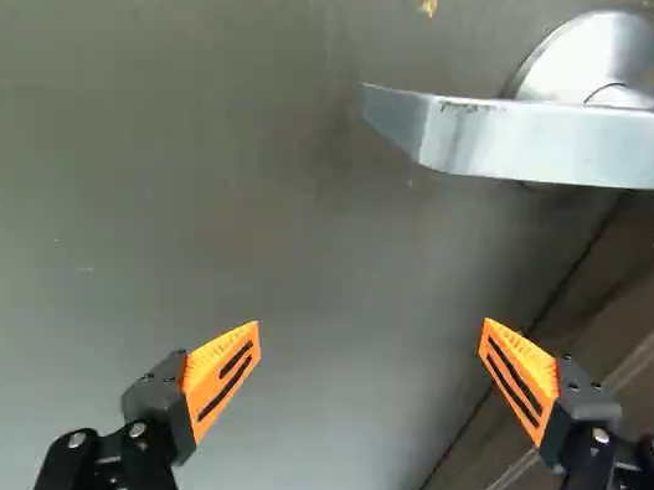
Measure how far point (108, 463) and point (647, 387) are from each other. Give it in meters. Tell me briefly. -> ~0.287 m
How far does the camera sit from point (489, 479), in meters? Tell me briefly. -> Somewhere near 0.302 m.
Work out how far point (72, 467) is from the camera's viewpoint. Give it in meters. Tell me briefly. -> 0.097 m.
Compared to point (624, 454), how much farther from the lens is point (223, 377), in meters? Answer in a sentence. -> It's 0.066 m deeper.
